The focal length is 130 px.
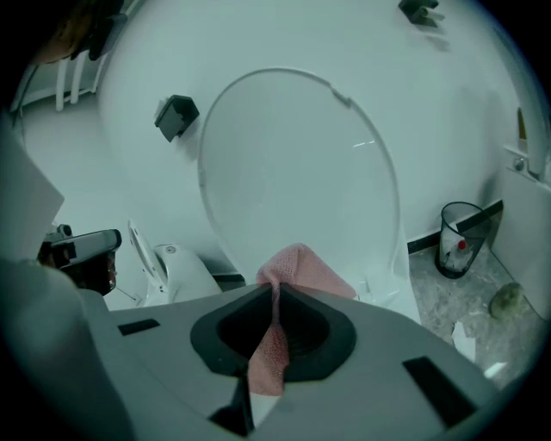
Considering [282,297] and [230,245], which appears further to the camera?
[230,245]

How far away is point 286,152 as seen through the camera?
19.3cm

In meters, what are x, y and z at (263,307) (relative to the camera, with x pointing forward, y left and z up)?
(0.084, 0.010, -0.064)

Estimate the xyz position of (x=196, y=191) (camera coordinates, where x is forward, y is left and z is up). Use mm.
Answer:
(643, 437, 152)

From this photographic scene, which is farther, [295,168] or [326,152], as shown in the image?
[295,168]

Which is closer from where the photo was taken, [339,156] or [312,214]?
[339,156]

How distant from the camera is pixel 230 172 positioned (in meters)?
0.236

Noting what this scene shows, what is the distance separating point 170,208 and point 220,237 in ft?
2.467

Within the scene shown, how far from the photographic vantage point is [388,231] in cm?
17.0

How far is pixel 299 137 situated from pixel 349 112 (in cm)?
8.3

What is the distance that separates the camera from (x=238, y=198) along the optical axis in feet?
0.818

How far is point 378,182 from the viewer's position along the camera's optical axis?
0.510ft

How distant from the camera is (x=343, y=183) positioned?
0.178 m

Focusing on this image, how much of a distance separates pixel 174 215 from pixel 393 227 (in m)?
1.085

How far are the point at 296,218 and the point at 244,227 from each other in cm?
11.4

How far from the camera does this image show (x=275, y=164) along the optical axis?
0.206m

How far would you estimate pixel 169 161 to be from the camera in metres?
0.580

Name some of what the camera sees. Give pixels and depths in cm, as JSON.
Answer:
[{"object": "cloth", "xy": [291, 261], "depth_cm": 11.3}, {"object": "raised lid", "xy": [301, 164], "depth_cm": 19.1}]
